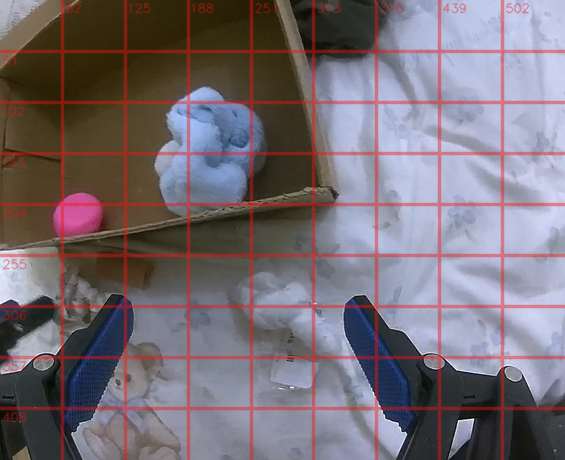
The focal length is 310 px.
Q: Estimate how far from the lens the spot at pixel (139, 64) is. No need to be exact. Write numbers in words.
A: twenty-five centimetres
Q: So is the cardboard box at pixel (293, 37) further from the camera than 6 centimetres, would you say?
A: yes
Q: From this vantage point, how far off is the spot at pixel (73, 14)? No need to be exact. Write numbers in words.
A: fifteen centimetres
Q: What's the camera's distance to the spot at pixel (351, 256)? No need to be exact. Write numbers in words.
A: eighteen centimetres
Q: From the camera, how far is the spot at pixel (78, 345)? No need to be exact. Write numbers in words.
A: seven centimetres
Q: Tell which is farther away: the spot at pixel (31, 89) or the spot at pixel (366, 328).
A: the spot at pixel (31, 89)
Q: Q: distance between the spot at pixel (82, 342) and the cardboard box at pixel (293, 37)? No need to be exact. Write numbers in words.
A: fifteen centimetres
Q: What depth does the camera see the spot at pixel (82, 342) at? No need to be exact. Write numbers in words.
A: seven centimetres
